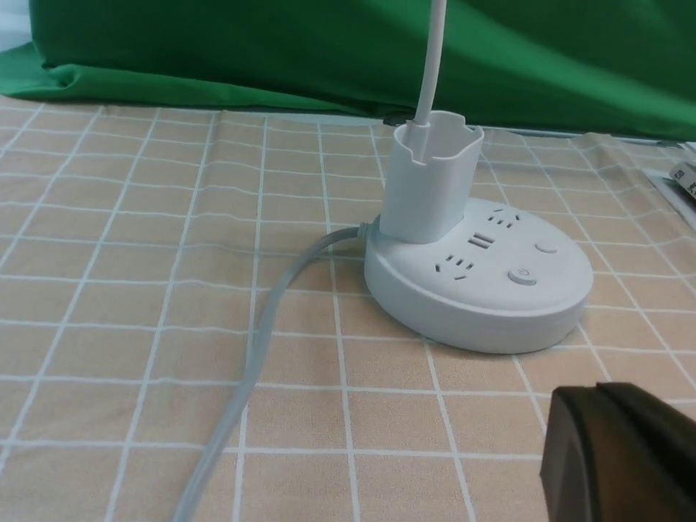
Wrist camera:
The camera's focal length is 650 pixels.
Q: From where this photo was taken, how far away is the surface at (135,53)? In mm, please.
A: Approximately 588 millimeters
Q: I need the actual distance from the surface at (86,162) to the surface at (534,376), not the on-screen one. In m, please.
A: Approximately 0.359 meters
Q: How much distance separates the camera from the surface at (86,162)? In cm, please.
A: Approximately 49.8 centimeters
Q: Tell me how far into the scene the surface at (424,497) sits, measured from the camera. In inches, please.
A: Approximately 11.0 inches
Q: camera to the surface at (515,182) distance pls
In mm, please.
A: Approximately 553 millimeters
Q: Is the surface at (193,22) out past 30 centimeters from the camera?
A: Yes
